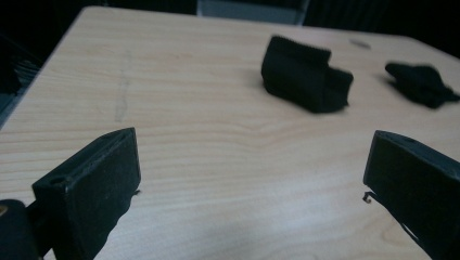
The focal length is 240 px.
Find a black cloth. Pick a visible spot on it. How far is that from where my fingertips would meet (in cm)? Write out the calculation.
Where the fingertips would meet: pixel (250, 145), depth ≈ 11.4 cm
Black cloth: pixel (301, 79), depth ≈ 25.7 cm
Ahead = object depth - fingertip depth = 25.7 - 11.4 = 14.3 cm
Right of the fingertips ≈ 6.8 cm
Down from the fingertips ≈ -6.3 cm
Total distance = √(ahead² + right² + down²) = √(14.3² + 6.8² + (-6.3)²) = 17.0 cm
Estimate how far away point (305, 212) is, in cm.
16.4
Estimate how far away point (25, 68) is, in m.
1.308
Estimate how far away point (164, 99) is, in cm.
24.0
